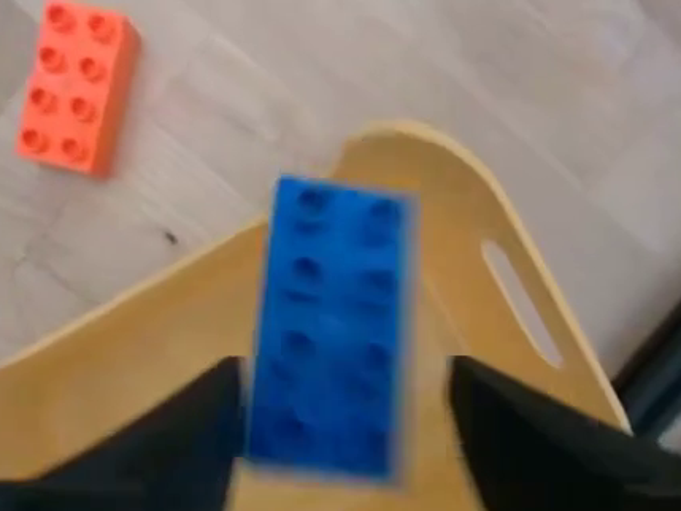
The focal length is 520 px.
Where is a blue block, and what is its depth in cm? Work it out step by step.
Pixel: (334, 324)
Edges: (319, 478), (348, 186)
Size in pixels = sqrt((348 - 319)^2 + (478 - 186)^2) = 293 px
Physical size ≈ 5.9 cm
Distance = focal length * physical size / size in pixels = 520 * 5.9 / 293 = 10.5 cm
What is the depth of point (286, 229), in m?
0.106
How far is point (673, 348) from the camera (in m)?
0.217
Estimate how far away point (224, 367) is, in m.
0.098
